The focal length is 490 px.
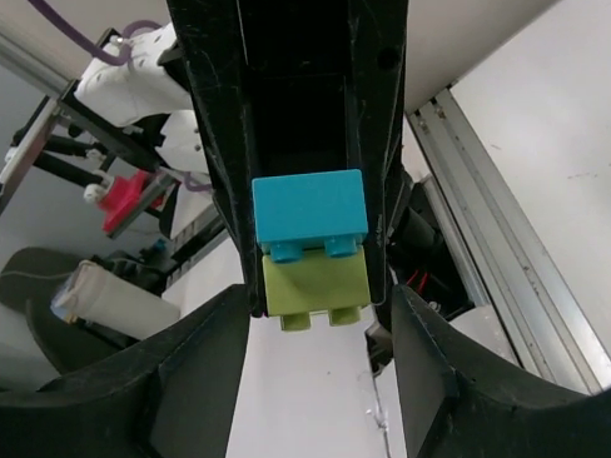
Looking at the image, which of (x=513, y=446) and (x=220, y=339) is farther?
(x=220, y=339)

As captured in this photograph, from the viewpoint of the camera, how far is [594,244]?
0.414 metres

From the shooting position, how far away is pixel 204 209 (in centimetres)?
108.9

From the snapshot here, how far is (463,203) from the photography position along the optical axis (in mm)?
562

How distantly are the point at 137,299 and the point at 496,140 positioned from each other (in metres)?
0.628

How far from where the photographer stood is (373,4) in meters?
0.160

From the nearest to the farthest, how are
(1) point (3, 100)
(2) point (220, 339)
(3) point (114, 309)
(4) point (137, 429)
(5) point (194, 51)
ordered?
(4) point (137, 429)
(2) point (220, 339)
(5) point (194, 51)
(3) point (114, 309)
(1) point (3, 100)

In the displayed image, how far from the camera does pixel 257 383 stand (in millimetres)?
657

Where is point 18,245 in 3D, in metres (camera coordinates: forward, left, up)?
(2.667, 1.509, -0.090)

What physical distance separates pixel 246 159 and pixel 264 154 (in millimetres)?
53

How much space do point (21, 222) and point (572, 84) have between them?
2731mm

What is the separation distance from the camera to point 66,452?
5.4cm

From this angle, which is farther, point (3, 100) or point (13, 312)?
point (13, 312)

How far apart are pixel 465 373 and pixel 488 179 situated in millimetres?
510

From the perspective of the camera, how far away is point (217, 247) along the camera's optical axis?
94.4cm

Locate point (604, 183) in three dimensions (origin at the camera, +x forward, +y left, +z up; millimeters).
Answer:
(436, -277, 42)

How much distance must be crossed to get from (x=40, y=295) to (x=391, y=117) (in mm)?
2892

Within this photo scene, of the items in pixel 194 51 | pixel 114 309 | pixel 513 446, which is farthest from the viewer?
pixel 114 309

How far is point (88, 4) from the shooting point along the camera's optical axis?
24.28 inches

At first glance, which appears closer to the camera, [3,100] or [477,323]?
[477,323]

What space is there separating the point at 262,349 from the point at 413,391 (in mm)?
601

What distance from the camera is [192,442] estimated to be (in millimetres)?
96

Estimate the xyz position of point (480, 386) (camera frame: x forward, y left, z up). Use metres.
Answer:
(0.072, -0.026, -0.024)
